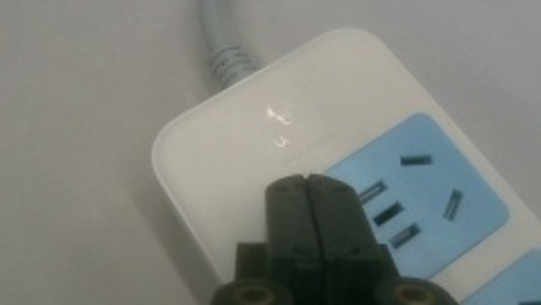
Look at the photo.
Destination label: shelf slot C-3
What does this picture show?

A dark gripper is positioned over a white power strip with blue socket panels and a grey cord, lying on a plain pale surface.

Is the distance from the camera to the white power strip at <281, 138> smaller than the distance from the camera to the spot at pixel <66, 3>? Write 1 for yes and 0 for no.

1

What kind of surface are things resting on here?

A plain, pale grey surface

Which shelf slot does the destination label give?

Slot C-3

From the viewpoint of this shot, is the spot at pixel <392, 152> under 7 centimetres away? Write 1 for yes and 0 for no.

0

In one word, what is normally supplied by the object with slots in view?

Electricity

